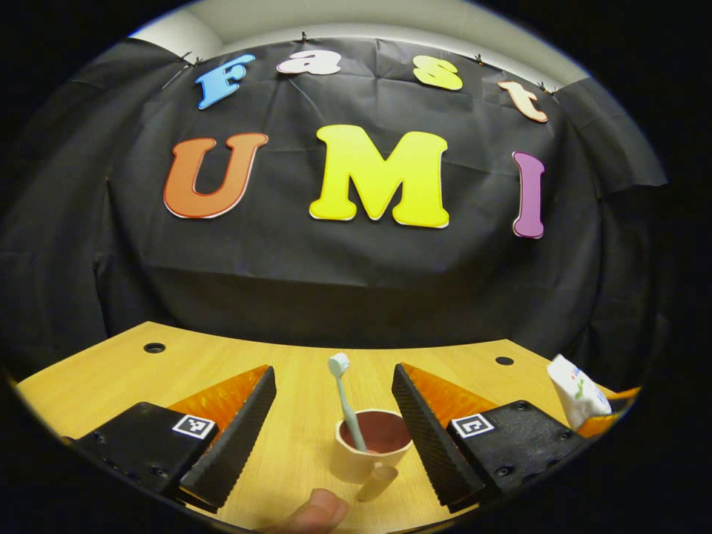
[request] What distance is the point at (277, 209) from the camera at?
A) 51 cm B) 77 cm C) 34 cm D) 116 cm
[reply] A) 51 cm
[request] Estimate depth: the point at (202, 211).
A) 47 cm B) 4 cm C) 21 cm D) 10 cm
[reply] A) 47 cm
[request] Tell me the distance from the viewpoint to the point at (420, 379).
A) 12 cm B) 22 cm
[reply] A) 12 cm
